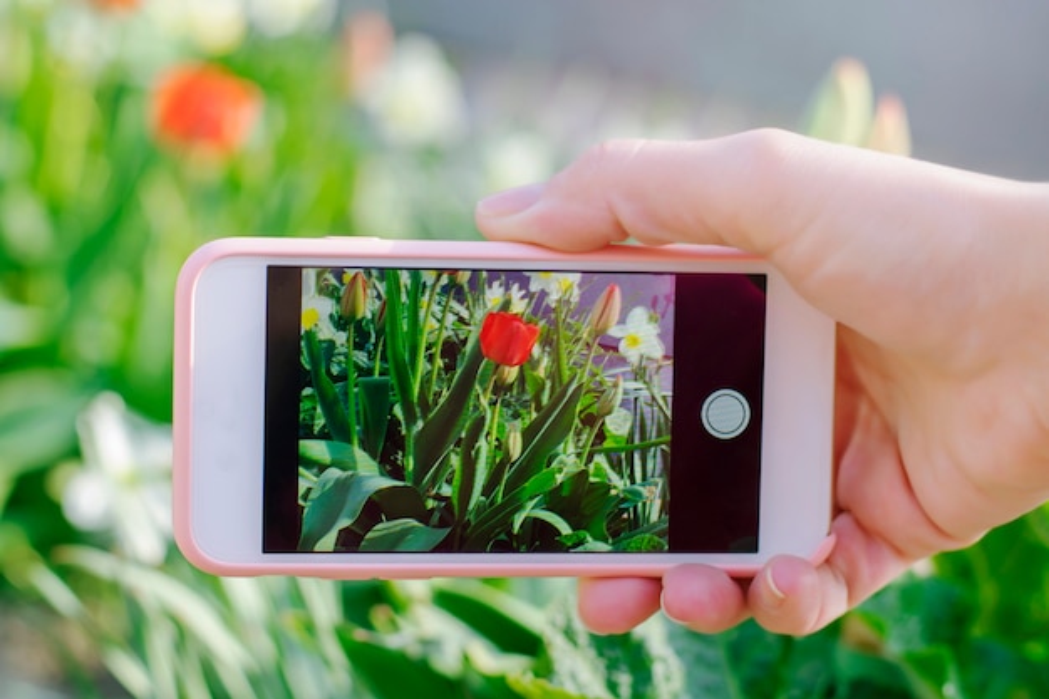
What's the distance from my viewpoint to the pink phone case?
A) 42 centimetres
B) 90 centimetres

A) 42 centimetres

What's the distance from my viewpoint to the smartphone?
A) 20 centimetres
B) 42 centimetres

B) 42 centimetres

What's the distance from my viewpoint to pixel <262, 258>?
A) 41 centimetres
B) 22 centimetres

A) 41 centimetres

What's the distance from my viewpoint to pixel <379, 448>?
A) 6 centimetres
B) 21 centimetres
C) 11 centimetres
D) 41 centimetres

D) 41 centimetres

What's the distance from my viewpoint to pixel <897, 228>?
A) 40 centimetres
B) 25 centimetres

A) 40 centimetres

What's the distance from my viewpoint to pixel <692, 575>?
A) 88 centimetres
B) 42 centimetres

B) 42 centimetres

